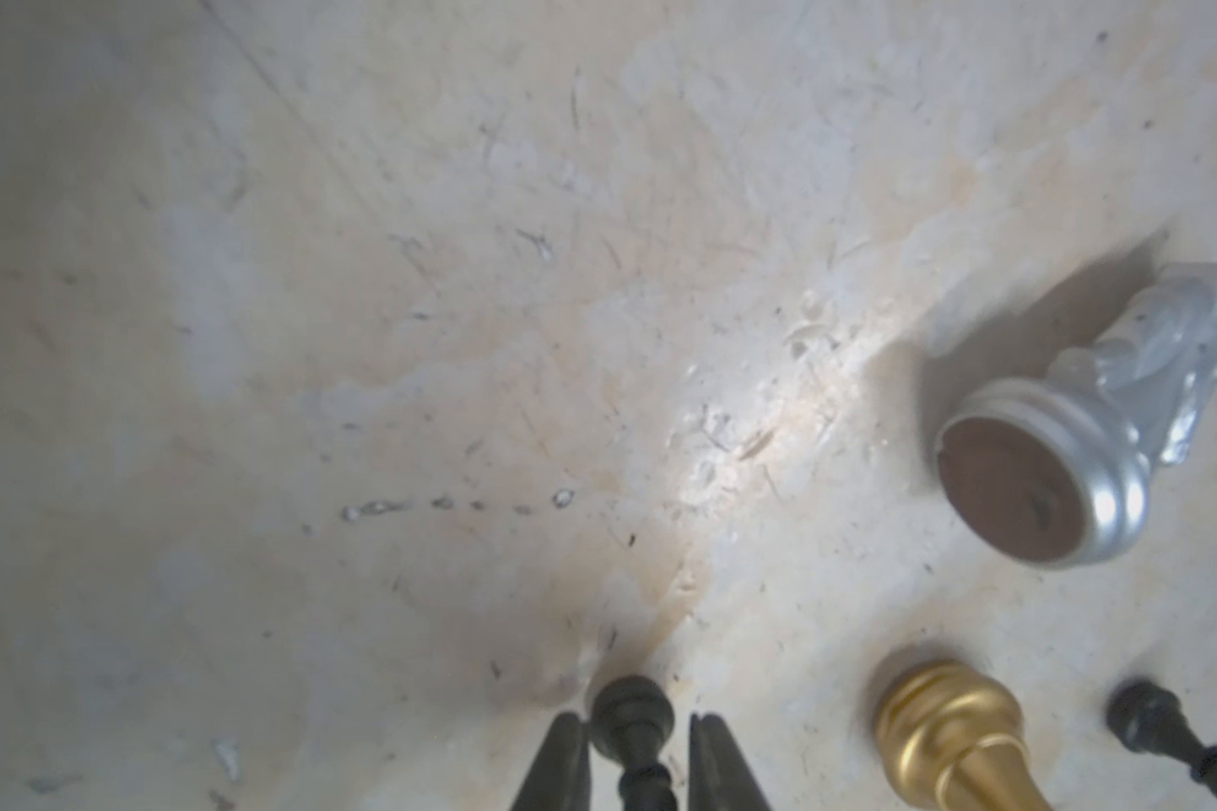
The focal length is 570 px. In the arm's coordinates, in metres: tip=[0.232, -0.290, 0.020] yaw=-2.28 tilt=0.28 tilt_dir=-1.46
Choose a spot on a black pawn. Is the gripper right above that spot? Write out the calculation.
Black pawn: pixel (630, 756)
Going straight down, the gripper lands at: (617, 723)
Gap right in the image ~ 0.002 m
Gap up in the image ~ -0.002 m
Image right, in the arm's axes = (cos(yaw), sin(yaw)) = (cos(-2.28), sin(-2.28)) = (-0.651, -0.759)
Image up, in the arm's axes = (-sin(yaw), cos(yaw)) = (0.759, -0.651)
Move = gap right * image right + gap up * image up = 0.002 * (-0.651, -0.759) + (-0.002) * (0.759, -0.651) = (-0.003, 0.000) m
New position = tip + move = (0.232, -0.290) + (-0.003, 0.000) = (0.229, -0.290) m
Distance to move = sqrt((-0.003)**2 + 0.000**2) = 0.003 m
Lined up (within 0.02 m)? 0.003 < 0.02, so yes
